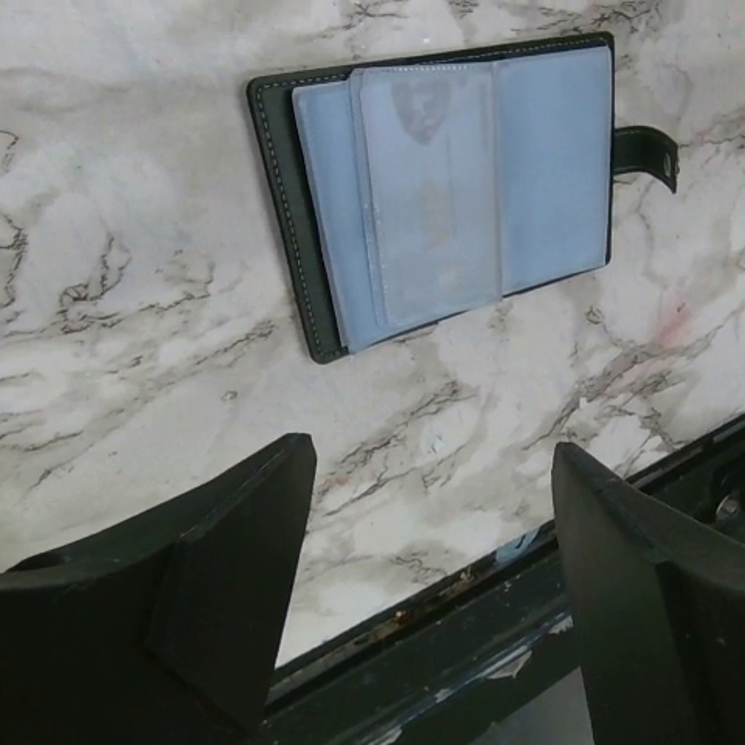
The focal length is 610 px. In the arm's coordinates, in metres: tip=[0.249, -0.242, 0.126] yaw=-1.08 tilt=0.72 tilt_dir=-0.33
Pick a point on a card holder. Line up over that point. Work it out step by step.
Card holder: at (440, 182)
Going straight down, the gripper lands at: (282, 331)
Offset right in the image ≈ 0.065 m
Offset up in the image ≈ 0.053 m
Image right, in the arm's axes = (cos(yaw), sin(yaw)) = (cos(-1.08), sin(-1.08)) = (0.471, -0.882)
Image up, in the arm's axes = (-sin(yaw), cos(yaw)) = (0.882, 0.471)
Move = offset right × image right + offset up × image up = 0.065 × (0.471, -0.882) + 0.053 × (0.882, 0.471) = (0.077, -0.032) m
New position = tip + move = (0.249, -0.242) + (0.077, -0.032) = (0.326, -0.274) m
Length of the move = √(0.077² + (-0.032)²) = 0.083 m
Lined up before the move (within 0.02 m)? 0.083 ≥ 0.02, so no
